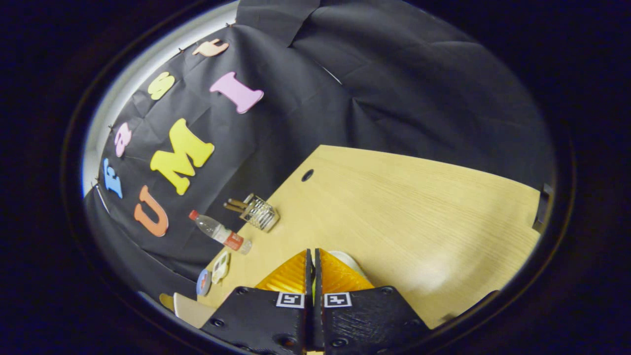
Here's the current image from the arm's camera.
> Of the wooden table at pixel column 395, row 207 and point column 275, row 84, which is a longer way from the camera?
point column 275, row 84
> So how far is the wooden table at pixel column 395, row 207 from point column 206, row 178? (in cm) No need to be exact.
84
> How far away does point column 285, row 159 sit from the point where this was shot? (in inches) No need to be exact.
32
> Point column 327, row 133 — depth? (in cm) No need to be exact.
84
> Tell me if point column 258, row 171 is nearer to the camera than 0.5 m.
No.
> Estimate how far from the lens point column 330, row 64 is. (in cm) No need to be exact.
59
